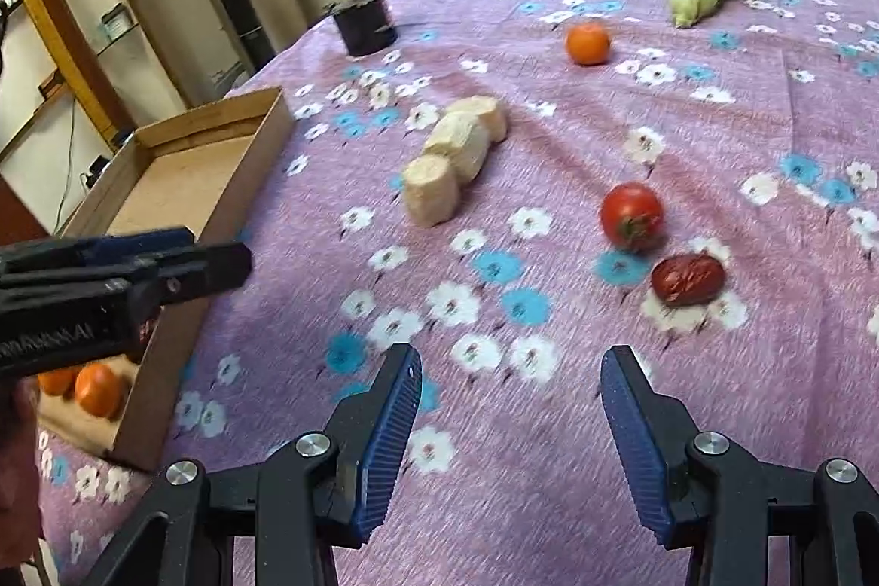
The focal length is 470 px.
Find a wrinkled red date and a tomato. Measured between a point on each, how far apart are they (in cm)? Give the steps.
Wrinkled red date: at (682, 280), depth ≈ 17.6 cm
Tomato: at (631, 212), depth ≈ 19.0 cm
Offset across the image ≈ 3.3 cm
Depth offset = 19.0 − 17.6 = 1.4 cm
Total distance = √(offset across the image² + depth offset²) = √(3.3² + 1.4²) = 3.6 cm
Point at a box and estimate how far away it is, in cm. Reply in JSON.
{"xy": [196, 168], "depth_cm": 34.3}
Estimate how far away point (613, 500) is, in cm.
13.9
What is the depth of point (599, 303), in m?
0.193
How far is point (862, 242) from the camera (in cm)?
16.4
